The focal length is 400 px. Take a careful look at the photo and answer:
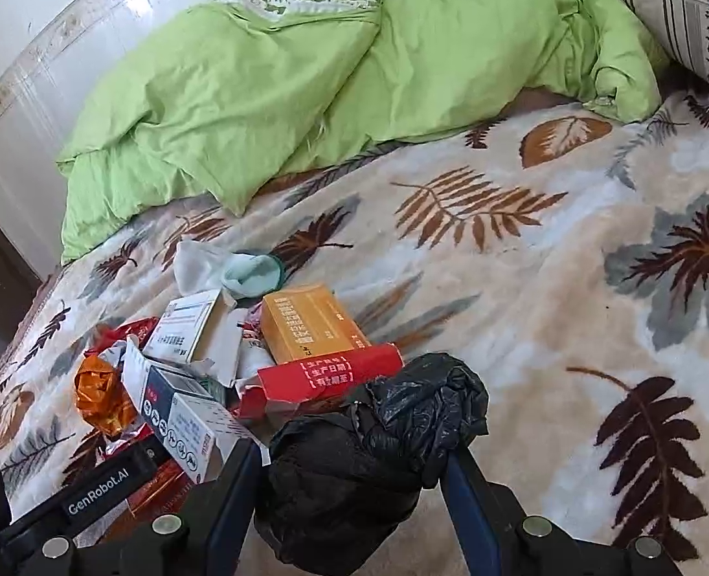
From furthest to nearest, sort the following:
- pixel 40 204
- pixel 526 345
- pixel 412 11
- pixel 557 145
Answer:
pixel 40 204 > pixel 412 11 > pixel 557 145 > pixel 526 345

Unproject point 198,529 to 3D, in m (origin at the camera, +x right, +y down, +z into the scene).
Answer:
(-0.034, 0.050, 0.069)

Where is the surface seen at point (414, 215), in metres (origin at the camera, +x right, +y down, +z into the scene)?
(0.054, -0.066, 0.357)

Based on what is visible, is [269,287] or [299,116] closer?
[269,287]

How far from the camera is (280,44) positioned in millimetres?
486

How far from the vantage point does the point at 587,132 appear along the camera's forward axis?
0.397 meters

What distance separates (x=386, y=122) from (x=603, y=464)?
48.1cm

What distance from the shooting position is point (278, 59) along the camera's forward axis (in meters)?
0.483

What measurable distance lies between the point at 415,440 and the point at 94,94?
82.2cm

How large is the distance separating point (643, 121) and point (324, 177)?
0.421 meters

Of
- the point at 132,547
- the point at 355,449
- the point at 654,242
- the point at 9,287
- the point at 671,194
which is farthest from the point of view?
the point at 9,287

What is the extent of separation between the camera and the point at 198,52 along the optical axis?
0.476m

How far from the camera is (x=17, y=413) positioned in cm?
34.0

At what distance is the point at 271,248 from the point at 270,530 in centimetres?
32.1

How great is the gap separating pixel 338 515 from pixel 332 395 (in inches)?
3.03

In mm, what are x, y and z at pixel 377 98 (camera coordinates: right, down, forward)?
(31, -264, 506)

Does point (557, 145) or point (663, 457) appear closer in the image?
point (663, 457)

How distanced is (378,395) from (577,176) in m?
0.326

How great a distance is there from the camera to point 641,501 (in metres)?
0.119

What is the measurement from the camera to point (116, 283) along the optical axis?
489mm

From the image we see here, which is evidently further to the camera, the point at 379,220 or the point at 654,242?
the point at 379,220

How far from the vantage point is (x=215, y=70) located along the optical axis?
0.470 metres

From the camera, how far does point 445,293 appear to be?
266 mm
